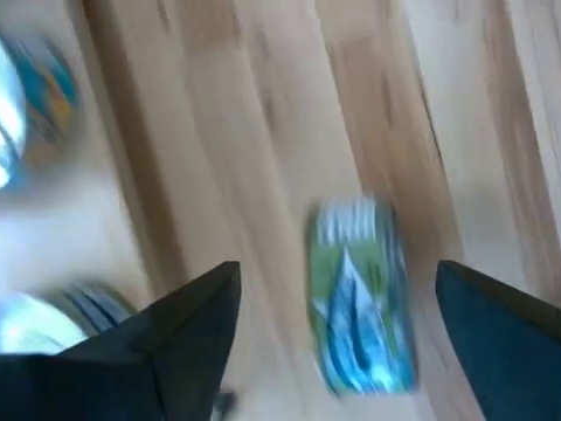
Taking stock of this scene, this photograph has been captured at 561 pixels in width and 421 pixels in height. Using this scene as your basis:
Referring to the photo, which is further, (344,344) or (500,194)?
(500,194)

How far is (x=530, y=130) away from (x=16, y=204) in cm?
28.2

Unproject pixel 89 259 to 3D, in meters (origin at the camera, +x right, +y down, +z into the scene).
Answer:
(-0.106, 0.027, 0.217)

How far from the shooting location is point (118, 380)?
0.164 feet

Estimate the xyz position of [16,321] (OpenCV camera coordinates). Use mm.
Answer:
(-130, 55, 196)

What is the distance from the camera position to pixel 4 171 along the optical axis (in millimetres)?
187

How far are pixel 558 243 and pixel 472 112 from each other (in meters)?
0.08

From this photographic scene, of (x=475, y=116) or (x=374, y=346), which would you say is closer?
(x=374, y=346)

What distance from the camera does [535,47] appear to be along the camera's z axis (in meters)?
0.17

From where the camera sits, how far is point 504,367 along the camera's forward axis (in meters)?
0.07

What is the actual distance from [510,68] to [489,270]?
0.328ft

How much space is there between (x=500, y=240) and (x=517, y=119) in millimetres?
60

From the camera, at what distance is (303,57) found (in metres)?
0.21

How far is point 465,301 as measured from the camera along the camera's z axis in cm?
8.6

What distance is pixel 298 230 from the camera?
8.68 inches

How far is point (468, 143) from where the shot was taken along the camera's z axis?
183mm

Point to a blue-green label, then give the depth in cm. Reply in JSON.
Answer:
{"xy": [359, 315], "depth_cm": 15.4}

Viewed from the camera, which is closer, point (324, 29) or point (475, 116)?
point (475, 116)
